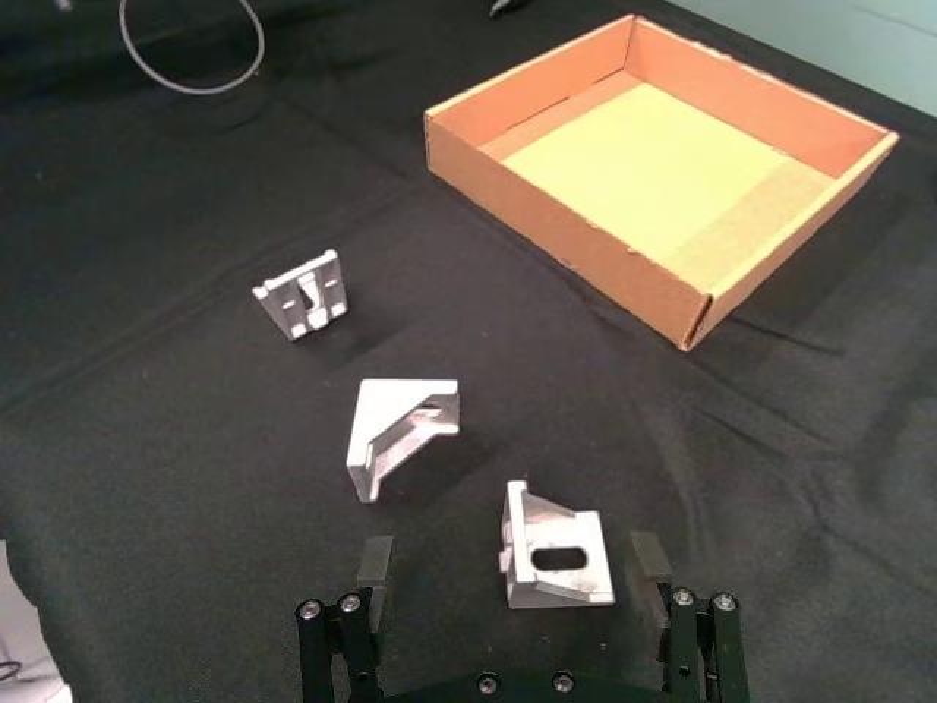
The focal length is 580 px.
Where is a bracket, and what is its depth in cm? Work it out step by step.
Location: (303, 299)
Edge pixels: (270, 315), (341, 280)
Apparent size = √((341 - 270)² + (315 - 280)²) = 79 px
Physical size ≈ 3.8 cm
Distance = focal length × physical size / apparent size = 580 × 3.8 / 79 = 27.9 cm
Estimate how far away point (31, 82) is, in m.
0.417
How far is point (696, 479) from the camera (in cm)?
25.1
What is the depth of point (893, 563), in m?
0.233
